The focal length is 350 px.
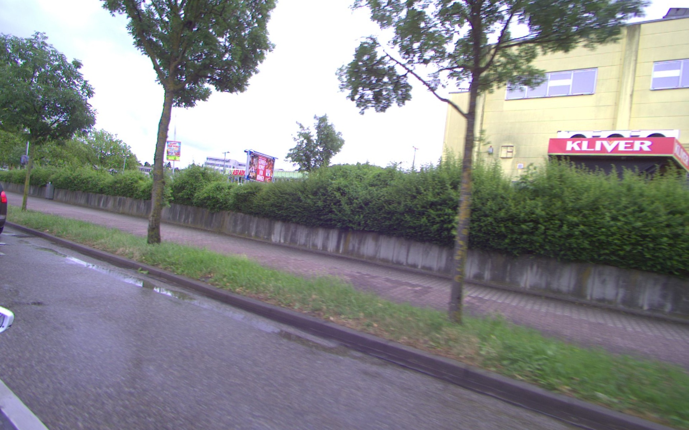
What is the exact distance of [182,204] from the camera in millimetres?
17633

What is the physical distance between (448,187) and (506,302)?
3732 millimetres

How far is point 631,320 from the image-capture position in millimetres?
7329

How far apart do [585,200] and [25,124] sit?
62.3 ft

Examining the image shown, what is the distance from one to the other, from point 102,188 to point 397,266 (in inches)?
781

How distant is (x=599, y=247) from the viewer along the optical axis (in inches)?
338

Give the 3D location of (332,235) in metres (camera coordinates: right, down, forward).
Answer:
(-0.49, 0.39, 12.97)

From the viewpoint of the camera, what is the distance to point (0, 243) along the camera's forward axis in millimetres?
8523

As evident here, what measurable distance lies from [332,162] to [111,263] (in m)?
8.72

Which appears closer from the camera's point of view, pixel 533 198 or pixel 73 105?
pixel 533 198

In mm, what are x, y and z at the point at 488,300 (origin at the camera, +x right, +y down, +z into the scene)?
(3135, 1610, 7819)

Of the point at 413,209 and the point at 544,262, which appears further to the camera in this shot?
the point at 413,209

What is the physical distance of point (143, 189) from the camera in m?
19.2

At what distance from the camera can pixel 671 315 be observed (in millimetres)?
8044

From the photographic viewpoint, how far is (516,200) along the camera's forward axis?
9651 mm

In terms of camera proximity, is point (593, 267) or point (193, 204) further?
point (193, 204)

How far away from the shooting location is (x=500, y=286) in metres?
9.88

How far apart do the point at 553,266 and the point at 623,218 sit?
189 centimetres

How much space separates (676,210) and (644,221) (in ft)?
2.34

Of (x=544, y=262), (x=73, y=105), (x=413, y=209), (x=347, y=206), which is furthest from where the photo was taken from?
(x=73, y=105)

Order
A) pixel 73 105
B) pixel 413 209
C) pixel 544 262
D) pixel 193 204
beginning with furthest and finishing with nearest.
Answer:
1. pixel 193 204
2. pixel 73 105
3. pixel 413 209
4. pixel 544 262

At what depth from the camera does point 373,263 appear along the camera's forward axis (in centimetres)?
1166

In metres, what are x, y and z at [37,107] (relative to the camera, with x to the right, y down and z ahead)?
(-11.75, -4.31, 13.47)
